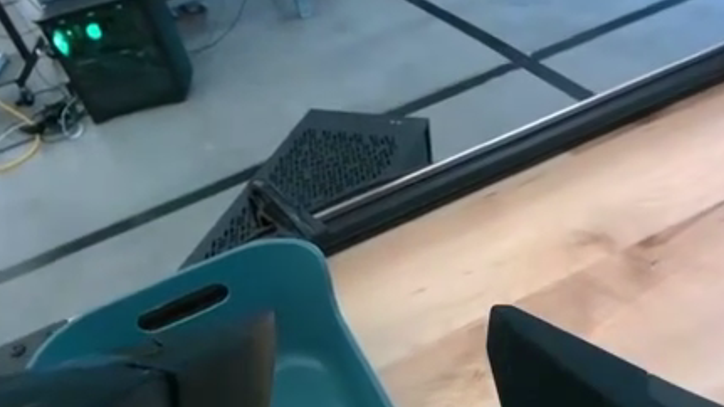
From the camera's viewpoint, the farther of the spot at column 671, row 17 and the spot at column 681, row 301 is the spot at column 671, row 17.
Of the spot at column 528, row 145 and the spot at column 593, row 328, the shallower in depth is the spot at column 593, row 328.
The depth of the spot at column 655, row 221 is 347 mm.
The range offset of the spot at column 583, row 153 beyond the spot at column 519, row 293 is 89 mm.
